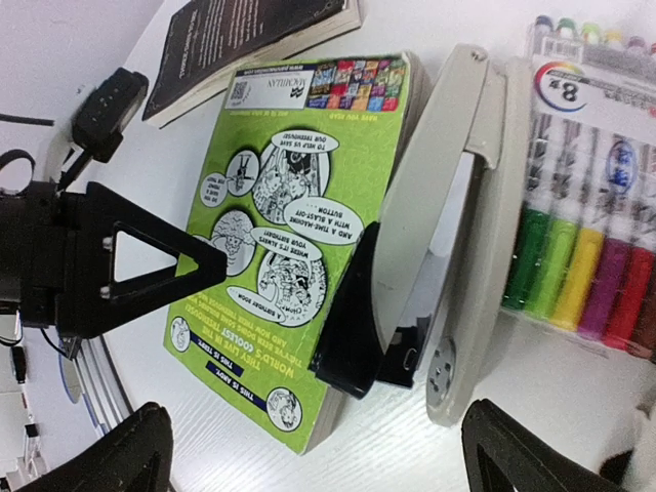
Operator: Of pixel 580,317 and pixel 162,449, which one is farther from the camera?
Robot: Pixel 580,317
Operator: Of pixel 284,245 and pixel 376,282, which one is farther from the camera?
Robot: Pixel 284,245
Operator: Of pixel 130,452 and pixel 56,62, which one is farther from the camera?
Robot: Pixel 56,62
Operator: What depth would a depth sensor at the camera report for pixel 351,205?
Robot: ~0.151m
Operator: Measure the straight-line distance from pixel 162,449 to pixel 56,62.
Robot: ~0.492m
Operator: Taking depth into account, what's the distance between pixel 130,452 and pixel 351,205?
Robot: ~0.123m
